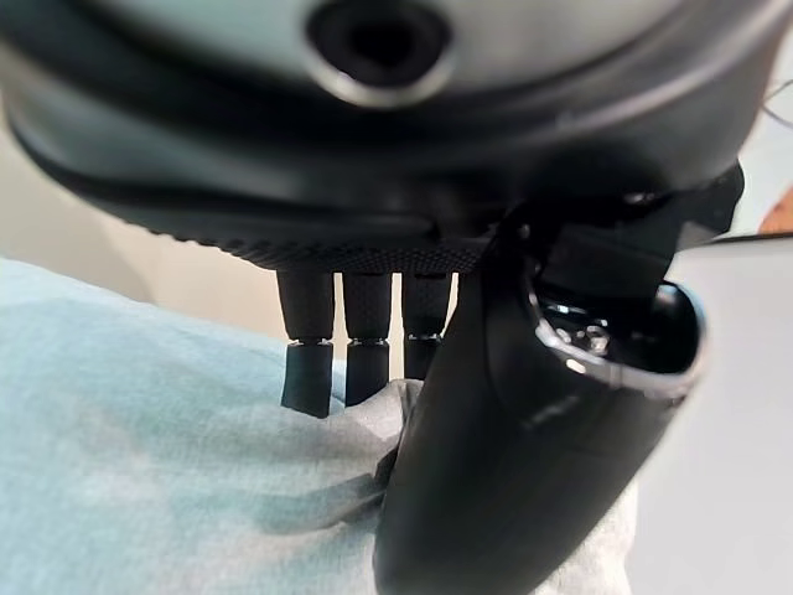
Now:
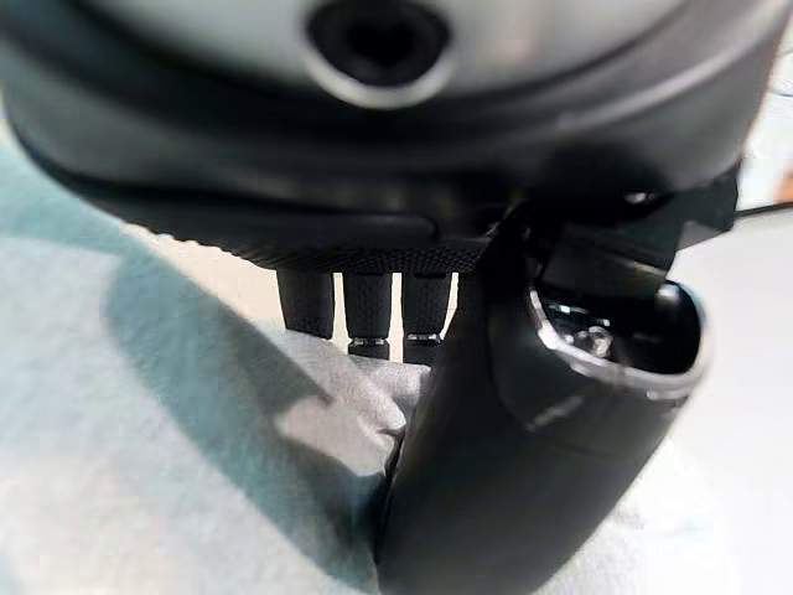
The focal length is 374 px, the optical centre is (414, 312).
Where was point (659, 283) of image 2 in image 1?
on the gripper
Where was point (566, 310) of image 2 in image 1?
on the gripper
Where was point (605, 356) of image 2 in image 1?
on the gripper
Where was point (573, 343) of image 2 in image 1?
on the gripper
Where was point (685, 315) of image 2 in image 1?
on the gripper
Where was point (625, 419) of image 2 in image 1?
on the gripper
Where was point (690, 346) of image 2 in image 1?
on the gripper
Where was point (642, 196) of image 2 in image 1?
on the gripper
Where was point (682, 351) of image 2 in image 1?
on the gripper
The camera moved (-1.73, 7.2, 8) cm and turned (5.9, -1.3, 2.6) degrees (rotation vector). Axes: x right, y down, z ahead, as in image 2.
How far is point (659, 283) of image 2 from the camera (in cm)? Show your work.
In image 1: it moves with the camera, so can't triangulate
Depth by eye ≈ 6.8 cm
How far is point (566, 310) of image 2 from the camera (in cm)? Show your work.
In image 1: it moves with the camera, so can't triangulate
Depth by eye ≈ 7.0 cm
